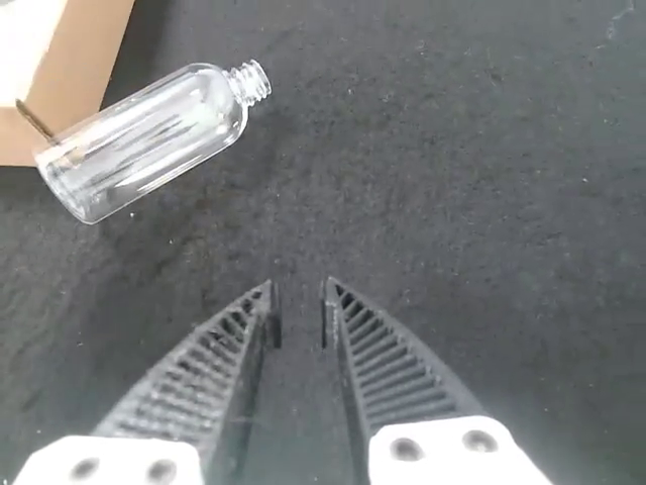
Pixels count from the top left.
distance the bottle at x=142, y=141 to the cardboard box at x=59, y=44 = 2.7 inches
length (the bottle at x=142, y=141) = 4.4 inches
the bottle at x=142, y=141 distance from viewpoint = 8.2 inches
